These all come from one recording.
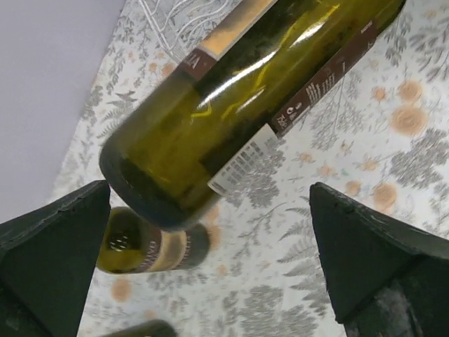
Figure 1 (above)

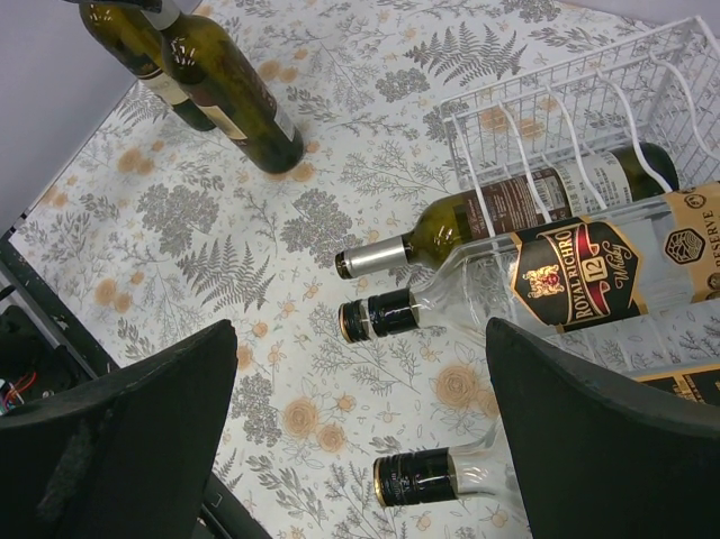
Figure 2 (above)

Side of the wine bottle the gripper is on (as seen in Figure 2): left
